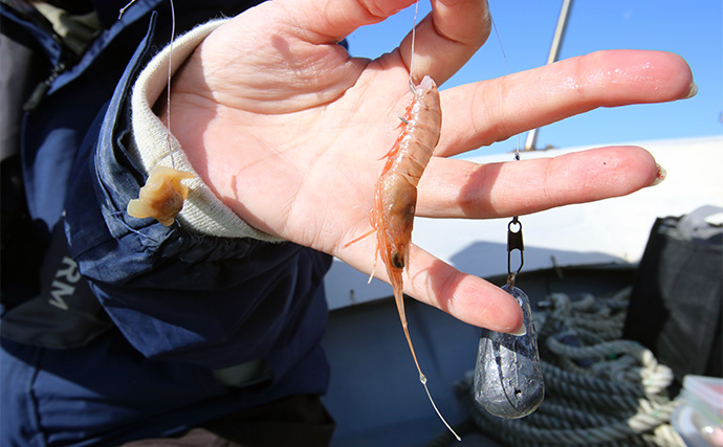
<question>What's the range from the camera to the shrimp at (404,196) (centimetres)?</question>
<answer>Close to 21 centimetres.</answer>
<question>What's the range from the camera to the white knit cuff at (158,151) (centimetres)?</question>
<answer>Close to 25 centimetres.</answer>
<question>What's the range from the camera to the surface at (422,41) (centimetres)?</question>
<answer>Close to 24 centimetres.</answer>
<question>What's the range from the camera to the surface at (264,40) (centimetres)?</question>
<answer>Close to 25 centimetres.</answer>
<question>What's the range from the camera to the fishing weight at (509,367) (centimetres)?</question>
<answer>Close to 23 centimetres.</answer>
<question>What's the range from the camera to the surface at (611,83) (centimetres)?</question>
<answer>Close to 21 centimetres.</answer>
